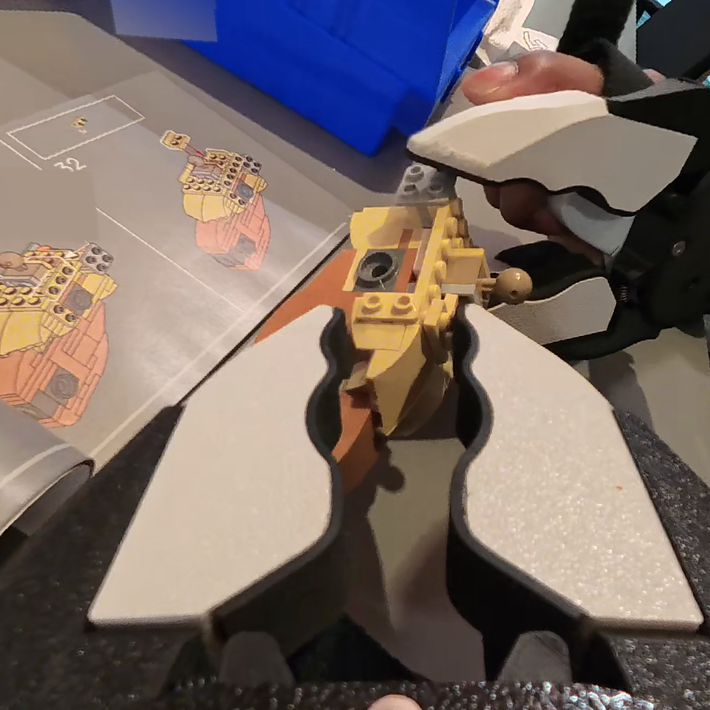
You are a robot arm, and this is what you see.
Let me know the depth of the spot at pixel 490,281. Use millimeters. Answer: Approximately 151mm.
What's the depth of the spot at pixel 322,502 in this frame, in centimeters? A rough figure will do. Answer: Close to 8cm.
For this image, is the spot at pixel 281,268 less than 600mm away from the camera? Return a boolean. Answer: true
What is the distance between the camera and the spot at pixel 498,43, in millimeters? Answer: Somewhere near 448mm.
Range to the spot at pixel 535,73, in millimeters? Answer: The depth is 163mm.
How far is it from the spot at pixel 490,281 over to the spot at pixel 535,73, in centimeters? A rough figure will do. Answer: Best guess: 7cm.
